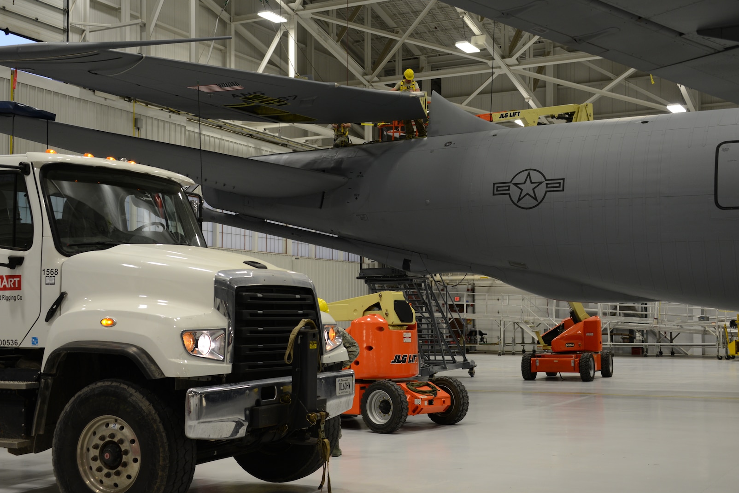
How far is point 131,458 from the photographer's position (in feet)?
17.9

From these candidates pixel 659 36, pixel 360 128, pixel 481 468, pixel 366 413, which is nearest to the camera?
pixel 659 36

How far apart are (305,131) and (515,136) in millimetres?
26946

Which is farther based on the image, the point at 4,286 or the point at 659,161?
the point at 659,161

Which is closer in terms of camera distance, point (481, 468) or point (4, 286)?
point (4, 286)

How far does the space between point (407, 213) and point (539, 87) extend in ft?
94.2

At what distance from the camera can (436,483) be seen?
7182 mm

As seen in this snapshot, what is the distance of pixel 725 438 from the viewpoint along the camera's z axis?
32.6 ft

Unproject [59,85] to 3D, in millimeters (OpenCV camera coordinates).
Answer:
(-8710, -4514, 20994)

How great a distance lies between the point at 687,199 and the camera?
900cm

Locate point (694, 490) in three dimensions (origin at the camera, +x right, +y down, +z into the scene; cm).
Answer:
(299, 224, 690)

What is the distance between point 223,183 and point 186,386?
615 centimetres

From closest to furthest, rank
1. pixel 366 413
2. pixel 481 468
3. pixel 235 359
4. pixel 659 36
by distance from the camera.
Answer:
pixel 659 36 < pixel 235 359 < pixel 481 468 < pixel 366 413

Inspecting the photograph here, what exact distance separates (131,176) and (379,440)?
509 cm

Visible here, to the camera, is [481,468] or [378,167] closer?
[481,468]

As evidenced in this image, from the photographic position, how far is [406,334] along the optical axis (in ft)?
38.8

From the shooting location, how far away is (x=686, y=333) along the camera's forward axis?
32.4 metres

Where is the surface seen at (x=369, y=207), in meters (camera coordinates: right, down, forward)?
(0.00, -0.60, 11.43)

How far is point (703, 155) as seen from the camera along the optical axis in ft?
29.5

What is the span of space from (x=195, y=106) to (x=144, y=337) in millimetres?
6075

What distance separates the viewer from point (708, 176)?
8.92 m

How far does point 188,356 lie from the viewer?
532 cm

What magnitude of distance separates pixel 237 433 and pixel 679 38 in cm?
386
